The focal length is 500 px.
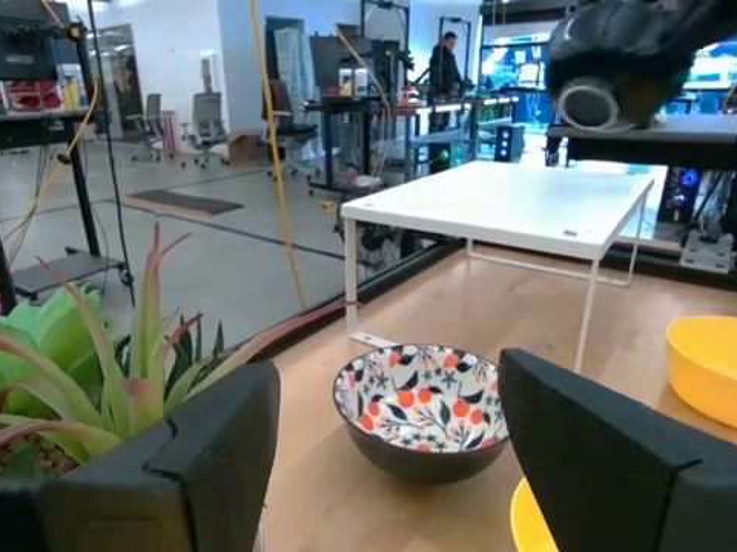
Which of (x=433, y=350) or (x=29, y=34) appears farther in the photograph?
(x=29, y=34)

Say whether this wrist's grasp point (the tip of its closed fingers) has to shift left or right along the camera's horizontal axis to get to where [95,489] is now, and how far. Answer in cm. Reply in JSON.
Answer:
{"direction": "left", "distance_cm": 2.6}

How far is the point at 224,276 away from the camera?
292.7 cm

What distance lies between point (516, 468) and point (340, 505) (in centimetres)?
12.0

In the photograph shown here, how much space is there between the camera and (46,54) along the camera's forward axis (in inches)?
79.34

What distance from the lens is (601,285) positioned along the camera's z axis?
632 mm

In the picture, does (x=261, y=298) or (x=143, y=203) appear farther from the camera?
(x=143, y=203)

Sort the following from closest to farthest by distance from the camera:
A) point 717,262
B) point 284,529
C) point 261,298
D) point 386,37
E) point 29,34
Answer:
point 284,529 → point 717,262 → point 29,34 → point 261,298 → point 386,37

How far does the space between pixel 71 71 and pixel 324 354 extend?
8.169ft

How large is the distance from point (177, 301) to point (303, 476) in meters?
2.512

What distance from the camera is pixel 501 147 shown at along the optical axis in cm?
355.1

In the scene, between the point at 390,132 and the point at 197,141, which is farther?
the point at 197,141

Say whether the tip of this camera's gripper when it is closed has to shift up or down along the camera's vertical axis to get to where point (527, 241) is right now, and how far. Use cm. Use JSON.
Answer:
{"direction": "up", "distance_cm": 4.5}

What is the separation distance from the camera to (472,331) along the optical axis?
515 millimetres

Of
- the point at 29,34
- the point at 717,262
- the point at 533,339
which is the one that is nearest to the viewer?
the point at 533,339

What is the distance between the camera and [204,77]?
15.088 feet

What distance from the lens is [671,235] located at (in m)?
0.765

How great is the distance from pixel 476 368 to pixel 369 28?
12.814 ft

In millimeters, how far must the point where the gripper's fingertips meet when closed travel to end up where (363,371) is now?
249

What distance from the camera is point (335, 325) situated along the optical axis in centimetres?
52.7

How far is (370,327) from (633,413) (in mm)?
453

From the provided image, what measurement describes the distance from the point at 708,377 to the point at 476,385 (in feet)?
0.561

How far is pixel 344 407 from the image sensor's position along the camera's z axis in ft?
1.056

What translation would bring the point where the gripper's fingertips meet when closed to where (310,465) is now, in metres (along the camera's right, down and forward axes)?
(-0.043, 0.108, 0.223)

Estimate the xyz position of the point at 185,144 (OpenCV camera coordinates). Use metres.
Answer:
(-1.770, -1.262, 4.692)

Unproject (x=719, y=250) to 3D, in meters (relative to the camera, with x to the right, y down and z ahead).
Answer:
(0.465, -0.033, 0.686)

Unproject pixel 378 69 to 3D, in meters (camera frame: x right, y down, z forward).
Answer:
(0.068, -1.557, 3.776)
